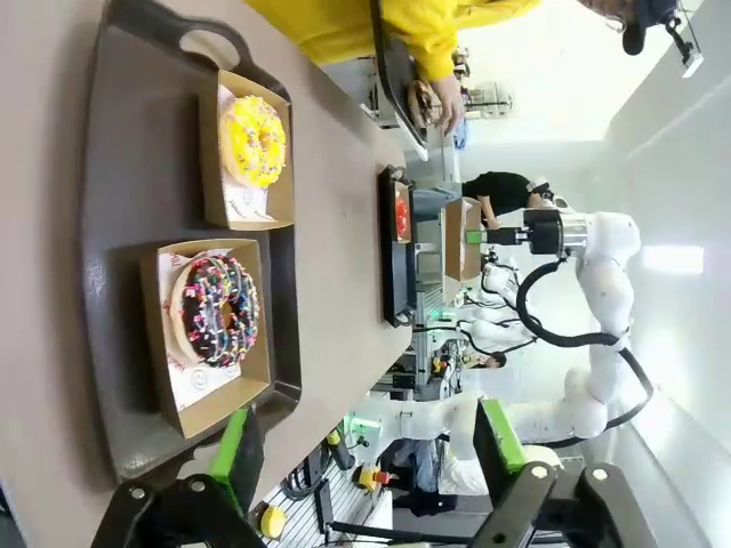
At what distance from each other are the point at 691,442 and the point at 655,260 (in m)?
1.54

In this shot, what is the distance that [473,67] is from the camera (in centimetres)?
436.4

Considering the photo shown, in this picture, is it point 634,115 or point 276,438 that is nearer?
point 276,438

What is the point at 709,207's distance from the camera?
1989 millimetres

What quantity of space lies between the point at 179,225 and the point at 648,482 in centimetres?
356.9

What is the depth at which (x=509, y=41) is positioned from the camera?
13.496 feet

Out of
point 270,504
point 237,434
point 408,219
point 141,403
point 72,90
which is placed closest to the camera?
point 237,434

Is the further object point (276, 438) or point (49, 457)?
point (276, 438)

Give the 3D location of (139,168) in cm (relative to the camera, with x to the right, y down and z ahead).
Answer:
(-17.3, -8.6, 27.9)

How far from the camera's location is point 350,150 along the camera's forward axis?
75.3 centimetres

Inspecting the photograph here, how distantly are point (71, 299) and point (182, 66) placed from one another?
8.92 inches

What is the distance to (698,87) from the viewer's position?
6.216 feet

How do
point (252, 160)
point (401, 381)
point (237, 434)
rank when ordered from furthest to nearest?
point (401, 381)
point (252, 160)
point (237, 434)

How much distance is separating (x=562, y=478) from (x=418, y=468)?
334.1 cm

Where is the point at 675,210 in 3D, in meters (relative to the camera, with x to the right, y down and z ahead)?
(2.364, -0.528, 2.483)

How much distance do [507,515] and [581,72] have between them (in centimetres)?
515.4

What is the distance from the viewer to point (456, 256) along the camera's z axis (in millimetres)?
673

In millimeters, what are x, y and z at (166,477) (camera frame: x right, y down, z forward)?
(-164, 164, 288)

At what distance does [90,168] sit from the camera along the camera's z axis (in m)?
0.23

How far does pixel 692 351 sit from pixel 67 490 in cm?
317.9

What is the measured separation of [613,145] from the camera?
11.948 ft

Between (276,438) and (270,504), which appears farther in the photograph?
(270,504)

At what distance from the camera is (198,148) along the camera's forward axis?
0.35 metres
